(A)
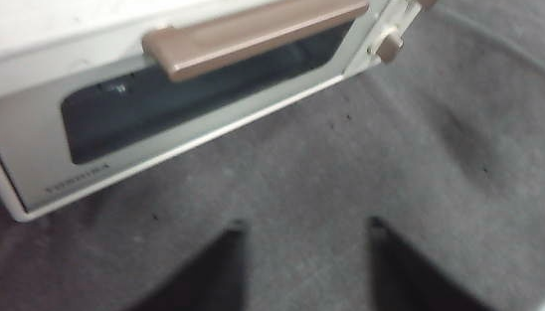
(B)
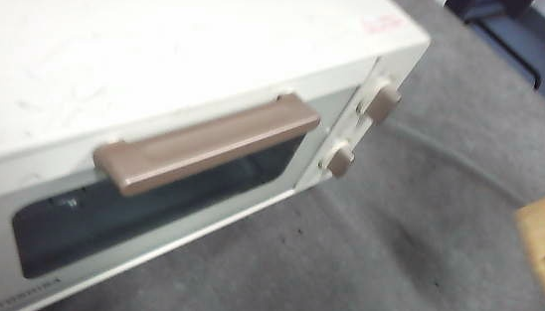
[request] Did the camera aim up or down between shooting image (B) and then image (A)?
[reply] down
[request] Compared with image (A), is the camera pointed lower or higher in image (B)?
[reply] higher
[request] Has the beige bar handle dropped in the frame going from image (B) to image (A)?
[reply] no
